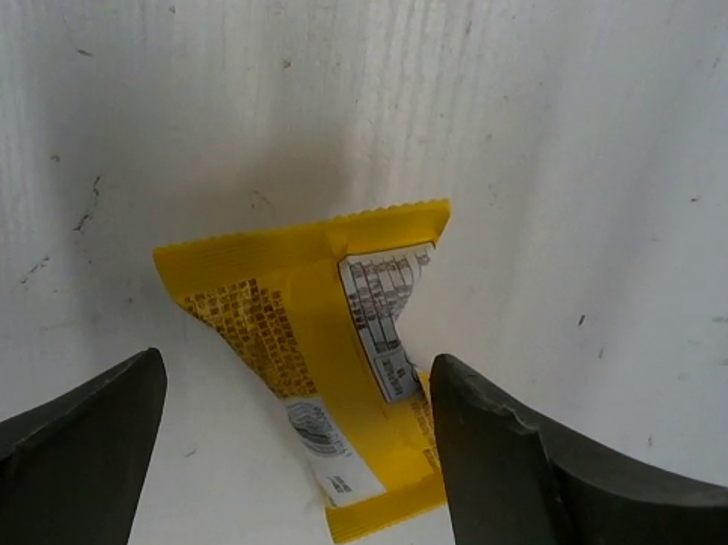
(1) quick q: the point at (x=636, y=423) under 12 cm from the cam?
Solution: nope
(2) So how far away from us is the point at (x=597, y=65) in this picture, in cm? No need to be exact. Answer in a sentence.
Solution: I'd estimate 16 cm.
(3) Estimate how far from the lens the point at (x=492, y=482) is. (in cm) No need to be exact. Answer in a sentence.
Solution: The point at (x=492, y=482) sits about 10 cm away.
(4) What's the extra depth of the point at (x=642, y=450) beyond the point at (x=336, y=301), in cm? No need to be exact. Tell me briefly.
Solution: Close to 13 cm.
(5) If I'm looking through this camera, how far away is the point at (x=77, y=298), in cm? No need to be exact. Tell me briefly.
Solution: Estimated at 15 cm.
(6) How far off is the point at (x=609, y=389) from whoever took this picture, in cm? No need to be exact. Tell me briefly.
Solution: Estimated at 23 cm.
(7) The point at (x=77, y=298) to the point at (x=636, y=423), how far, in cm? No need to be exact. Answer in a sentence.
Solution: I'd say 22 cm.
